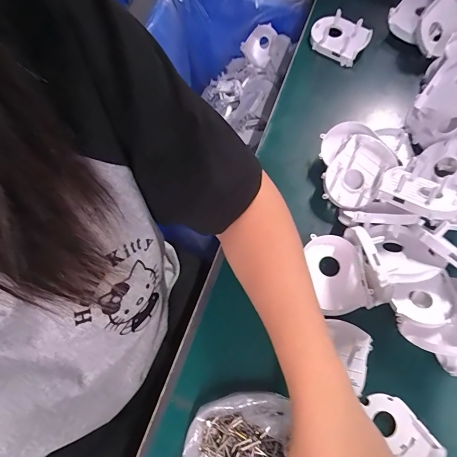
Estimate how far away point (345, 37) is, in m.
0.45
